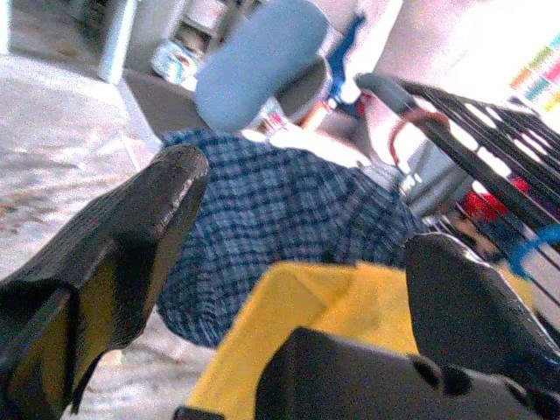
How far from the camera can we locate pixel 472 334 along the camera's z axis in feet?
0.243

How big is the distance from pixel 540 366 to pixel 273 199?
312 millimetres

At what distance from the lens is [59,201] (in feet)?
3.373

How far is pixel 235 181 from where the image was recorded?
36.4cm

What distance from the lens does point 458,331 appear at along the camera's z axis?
0.078 m

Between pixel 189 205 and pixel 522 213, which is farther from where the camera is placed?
pixel 522 213

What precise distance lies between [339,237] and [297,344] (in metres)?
0.325

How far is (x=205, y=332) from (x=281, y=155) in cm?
21.6

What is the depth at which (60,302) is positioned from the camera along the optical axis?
0.050 meters

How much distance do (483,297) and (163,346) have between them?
94.1 cm

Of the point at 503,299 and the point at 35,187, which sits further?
the point at 35,187

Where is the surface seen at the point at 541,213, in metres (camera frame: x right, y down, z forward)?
(0.234, 0.008, 0.316)

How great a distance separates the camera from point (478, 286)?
0.076 metres

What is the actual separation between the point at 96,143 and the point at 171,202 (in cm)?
138.6

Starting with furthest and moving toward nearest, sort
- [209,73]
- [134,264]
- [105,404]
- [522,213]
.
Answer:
[209,73], [105,404], [522,213], [134,264]

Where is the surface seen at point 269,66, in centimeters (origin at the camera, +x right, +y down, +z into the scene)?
(-2.7, -36.1, 92.1)

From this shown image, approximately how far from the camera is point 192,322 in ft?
1.302

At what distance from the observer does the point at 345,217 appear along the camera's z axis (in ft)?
1.183

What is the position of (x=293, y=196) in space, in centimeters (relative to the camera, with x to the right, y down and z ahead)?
(1.5, -0.9, 36.5)

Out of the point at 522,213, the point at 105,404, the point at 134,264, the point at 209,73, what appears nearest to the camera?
the point at 134,264

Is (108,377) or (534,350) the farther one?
(108,377)

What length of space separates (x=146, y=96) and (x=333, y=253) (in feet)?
2.484

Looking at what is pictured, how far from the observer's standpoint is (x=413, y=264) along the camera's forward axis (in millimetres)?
102
